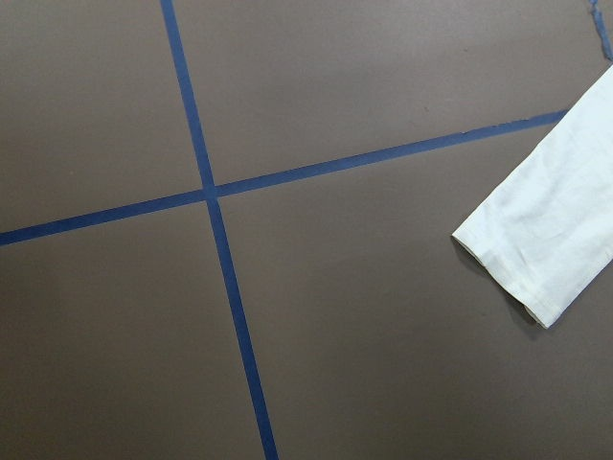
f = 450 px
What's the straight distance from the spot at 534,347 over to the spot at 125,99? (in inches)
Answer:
Around 16 inches.
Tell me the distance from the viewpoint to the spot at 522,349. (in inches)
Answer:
15 inches from the camera.
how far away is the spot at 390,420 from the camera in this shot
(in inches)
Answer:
About 15 inches.
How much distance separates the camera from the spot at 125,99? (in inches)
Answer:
It's 15 inches away.
